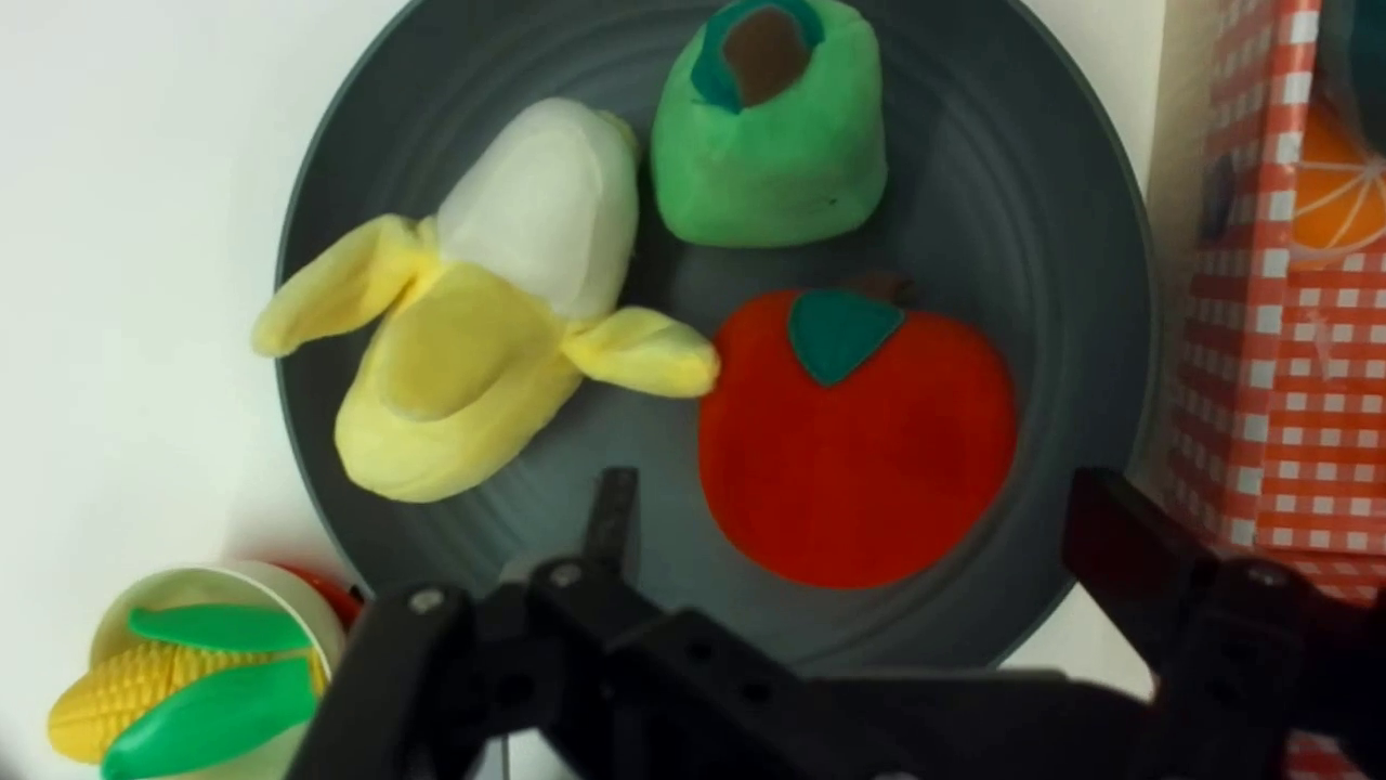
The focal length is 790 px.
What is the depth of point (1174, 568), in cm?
12.5
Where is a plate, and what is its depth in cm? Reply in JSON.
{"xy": [1028, 218], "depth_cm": 23.8}
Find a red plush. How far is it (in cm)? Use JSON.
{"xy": [854, 467], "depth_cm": 18.6}
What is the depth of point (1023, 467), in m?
0.250
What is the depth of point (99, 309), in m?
0.279
